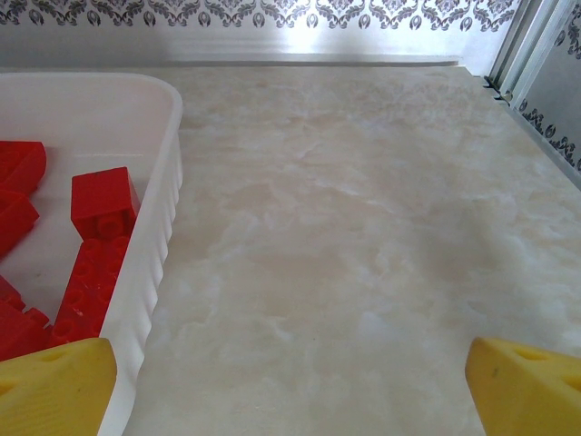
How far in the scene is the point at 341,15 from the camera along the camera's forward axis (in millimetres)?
395

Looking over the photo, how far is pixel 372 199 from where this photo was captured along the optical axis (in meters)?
0.260

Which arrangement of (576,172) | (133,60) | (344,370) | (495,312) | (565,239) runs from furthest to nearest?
(133,60) → (576,172) → (565,239) → (495,312) → (344,370)

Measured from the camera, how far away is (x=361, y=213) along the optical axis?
0.249 m

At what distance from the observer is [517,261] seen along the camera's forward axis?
0.737ft

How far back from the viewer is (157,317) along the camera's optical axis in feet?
0.624

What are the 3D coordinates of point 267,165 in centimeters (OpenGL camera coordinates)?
(-1.8, 4.4, -28.2)

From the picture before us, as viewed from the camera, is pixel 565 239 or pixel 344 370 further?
pixel 565 239

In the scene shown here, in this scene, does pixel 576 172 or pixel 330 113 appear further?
pixel 576 172

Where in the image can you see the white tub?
[154, 263]

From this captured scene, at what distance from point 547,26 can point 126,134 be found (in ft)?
1.458

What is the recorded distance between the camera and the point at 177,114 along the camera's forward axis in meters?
0.205

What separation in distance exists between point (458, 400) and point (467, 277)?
0.075m

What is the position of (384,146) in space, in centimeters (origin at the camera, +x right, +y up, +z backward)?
(8.0, 6.4, -30.6)

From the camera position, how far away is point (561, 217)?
25.3 cm

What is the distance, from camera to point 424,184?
273 mm

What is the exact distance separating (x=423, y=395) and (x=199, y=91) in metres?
0.330

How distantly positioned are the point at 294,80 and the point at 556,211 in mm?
271
